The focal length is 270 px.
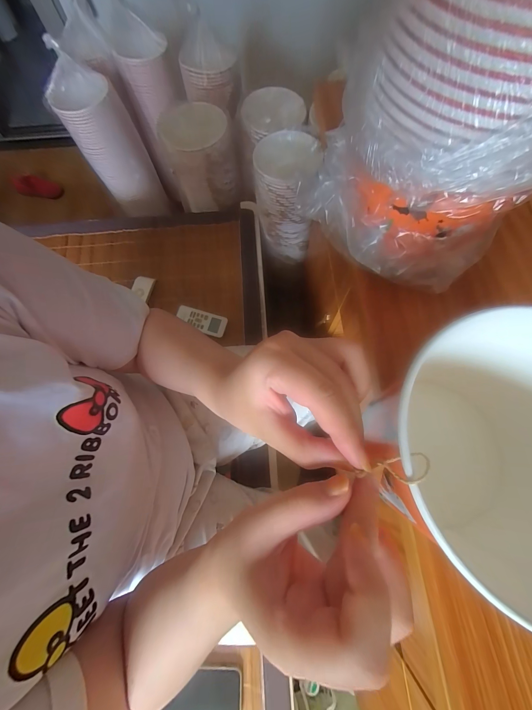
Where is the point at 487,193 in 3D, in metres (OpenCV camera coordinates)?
(0.151, -0.111, 0.183)

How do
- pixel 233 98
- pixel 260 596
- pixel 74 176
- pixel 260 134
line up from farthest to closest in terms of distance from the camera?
pixel 74 176 > pixel 233 98 > pixel 260 134 > pixel 260 596

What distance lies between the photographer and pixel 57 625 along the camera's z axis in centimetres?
20.1

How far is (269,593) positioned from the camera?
0.132 m

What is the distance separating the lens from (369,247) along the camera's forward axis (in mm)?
273

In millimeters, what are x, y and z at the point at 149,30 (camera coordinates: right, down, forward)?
(-342, -951, 785)

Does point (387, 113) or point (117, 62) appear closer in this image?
point (387, 113)

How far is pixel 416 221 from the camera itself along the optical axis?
240 mm

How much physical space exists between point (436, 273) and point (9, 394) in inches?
15.02

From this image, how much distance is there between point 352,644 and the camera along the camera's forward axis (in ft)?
0.329

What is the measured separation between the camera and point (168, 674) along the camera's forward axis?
0.770 feet

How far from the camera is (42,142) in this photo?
146.1 centimetres

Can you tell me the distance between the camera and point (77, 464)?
0.246 m

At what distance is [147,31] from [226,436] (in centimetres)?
118.8

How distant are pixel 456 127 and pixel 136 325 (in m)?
0.332

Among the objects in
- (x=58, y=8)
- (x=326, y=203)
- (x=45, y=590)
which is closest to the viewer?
(x=45, y=590)

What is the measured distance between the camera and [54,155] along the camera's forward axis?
4.754 feet

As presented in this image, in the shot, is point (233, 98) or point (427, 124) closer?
point (427, 124)

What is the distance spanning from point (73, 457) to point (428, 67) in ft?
1.261

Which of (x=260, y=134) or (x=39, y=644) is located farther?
(x=260, y=134)

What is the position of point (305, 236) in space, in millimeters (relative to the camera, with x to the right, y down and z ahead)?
(113, -345, 777)

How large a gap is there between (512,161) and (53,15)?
71.53 inches

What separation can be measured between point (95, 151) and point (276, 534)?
3.656 feet
